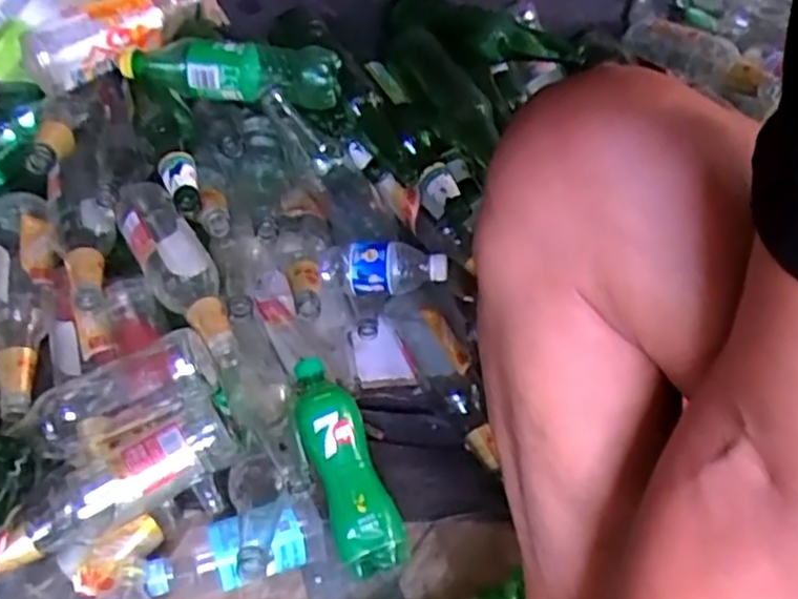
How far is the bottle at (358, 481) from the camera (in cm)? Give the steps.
Endpoints: (308, 357), (383, 571)
Physical size ≈ 22.9 cm
Size in pixels = sqrt((383 - 308)^2 + (571 - 357)^2) = 227 px
Focal length ≈ 730 px
Distance = focal length * physical size / size in pixels = 730 * 22.9 / 227 = 73.6 cm
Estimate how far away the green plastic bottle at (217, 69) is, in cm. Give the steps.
Endpoints: (119, 63), (339, 83)
Physical size ≈ 23.2 cm
Size in pixels = sqrt((339 - 119)^2 + (83 - 63)^2) = 221 px
Distance = focal length * physical size / size in pixels = 730 * 23.2 / 221 = 76.6 cm
